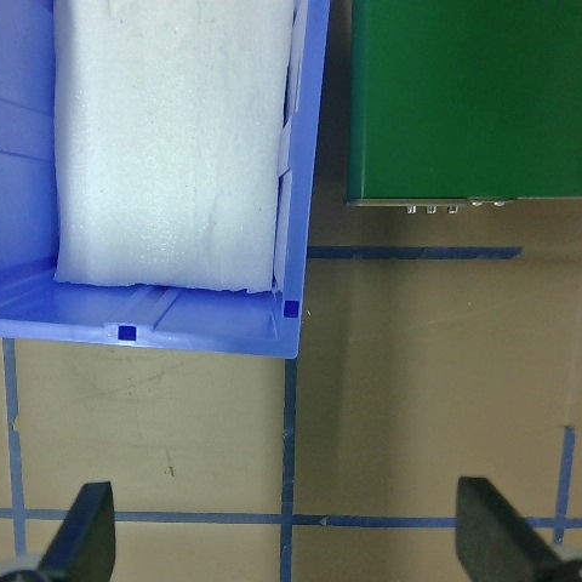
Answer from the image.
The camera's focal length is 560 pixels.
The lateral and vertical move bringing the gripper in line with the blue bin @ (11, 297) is 16.1 cm to the left and 3.1 cm up.
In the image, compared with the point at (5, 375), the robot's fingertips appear lower.
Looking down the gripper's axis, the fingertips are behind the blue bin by 20.8 cm.
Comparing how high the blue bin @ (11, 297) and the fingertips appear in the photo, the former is higher.
